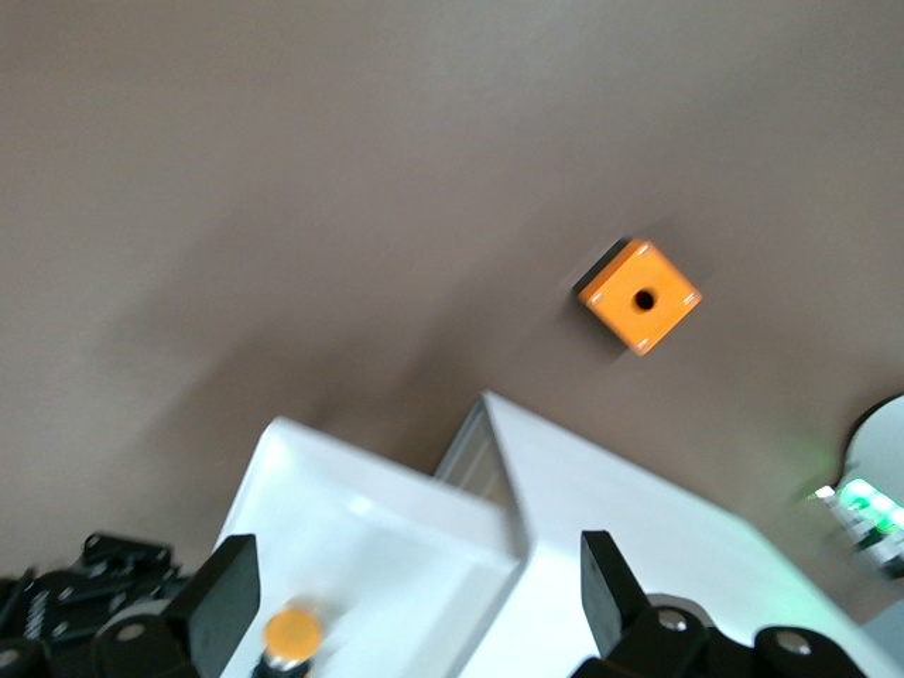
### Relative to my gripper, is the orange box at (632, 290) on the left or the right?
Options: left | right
right

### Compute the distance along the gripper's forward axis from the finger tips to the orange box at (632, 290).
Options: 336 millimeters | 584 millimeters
336 millimeters

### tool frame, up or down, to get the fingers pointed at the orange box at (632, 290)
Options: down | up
up

